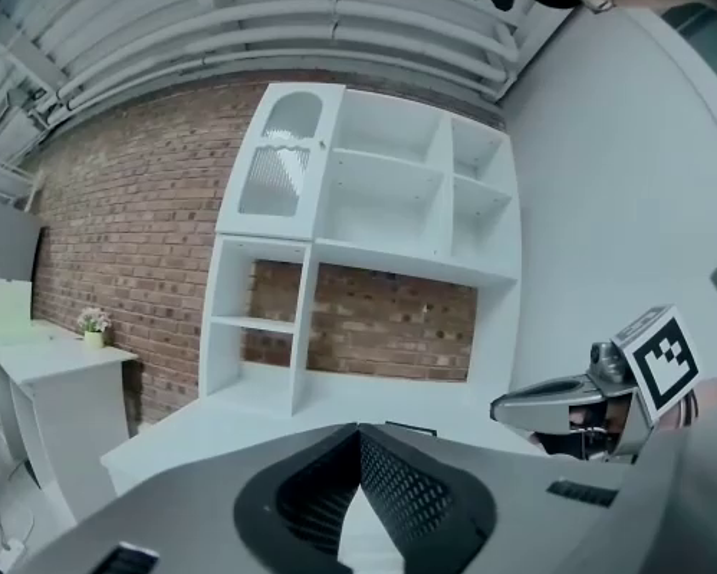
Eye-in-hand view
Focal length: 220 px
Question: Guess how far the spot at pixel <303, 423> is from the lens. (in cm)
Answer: 51.0 cm.

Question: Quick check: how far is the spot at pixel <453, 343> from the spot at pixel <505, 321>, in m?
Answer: 0.297 m.

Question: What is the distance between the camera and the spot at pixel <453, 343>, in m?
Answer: 0.941 m.

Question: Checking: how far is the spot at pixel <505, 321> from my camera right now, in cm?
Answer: 69.5 cm.

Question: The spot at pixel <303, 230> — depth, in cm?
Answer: 59.5 cm.

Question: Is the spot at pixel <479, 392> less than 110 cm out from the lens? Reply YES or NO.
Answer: YES.

